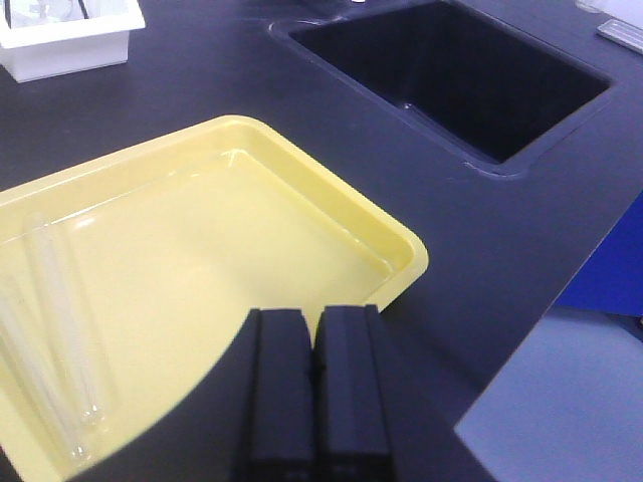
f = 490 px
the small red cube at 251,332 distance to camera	no small red cube in this image
additional distance the spot at pixel 48,284 beyond the spot at pixel 105,438	65 mm
the dark table at 521,231 z distance from camera	535 mm
straight-line distance the tray at 398,235 to the spot at pixel 136,112	315 mm
the black sink at 451,75 depth	1116 mm
